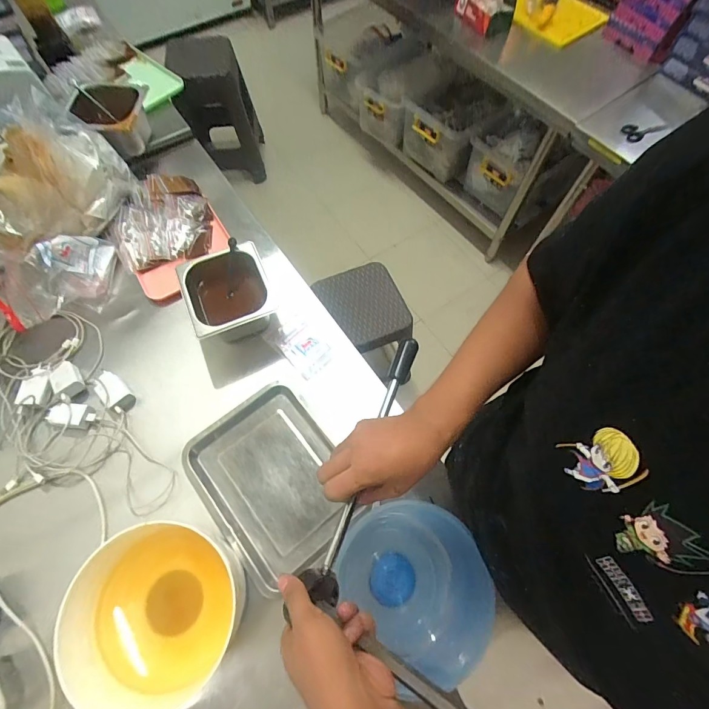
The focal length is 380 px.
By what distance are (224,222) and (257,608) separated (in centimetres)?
78.2

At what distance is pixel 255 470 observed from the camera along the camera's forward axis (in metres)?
0.69

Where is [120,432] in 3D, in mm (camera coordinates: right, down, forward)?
(-437, 146, 716)

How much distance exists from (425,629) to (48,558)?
0.91 metres

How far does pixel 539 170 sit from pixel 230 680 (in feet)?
5.05

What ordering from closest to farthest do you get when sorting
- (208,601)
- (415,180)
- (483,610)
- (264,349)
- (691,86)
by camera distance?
1. (483,610)
2. (208,601)
3. (264,349)
4. (691,86)
5. (415,180)

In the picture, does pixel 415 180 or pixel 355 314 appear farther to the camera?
pixel 415 180

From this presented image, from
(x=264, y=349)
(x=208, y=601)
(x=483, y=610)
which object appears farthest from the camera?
(x=264, y=349)

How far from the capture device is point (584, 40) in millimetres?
1149

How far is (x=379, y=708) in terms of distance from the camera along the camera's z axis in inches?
10.60

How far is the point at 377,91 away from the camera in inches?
59.60

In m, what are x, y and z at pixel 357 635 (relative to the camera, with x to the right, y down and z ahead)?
(0.003, 0.235, 0.321)

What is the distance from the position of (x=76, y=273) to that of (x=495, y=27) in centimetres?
137.5

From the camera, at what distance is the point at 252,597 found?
597 millimetres

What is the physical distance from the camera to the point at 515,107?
1267mm

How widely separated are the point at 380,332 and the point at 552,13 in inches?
42.07

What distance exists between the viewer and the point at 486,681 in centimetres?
58.9

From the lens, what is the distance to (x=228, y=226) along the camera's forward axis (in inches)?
35.86

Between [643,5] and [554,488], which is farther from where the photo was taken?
[643,5]

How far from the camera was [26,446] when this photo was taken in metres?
0.70

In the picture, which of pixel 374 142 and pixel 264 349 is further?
pixel 374 142

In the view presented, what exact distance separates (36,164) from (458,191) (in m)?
1.32

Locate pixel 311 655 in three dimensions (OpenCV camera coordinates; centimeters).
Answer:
(-3.2, 22.9, 29.2)
